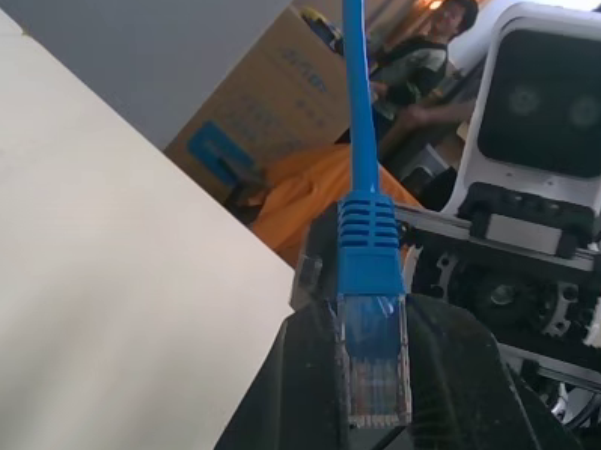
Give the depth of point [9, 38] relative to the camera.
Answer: 55.9 centimetres.
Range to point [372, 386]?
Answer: 9.0 centimetres.
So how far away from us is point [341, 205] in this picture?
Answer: 11.6 centimetres.
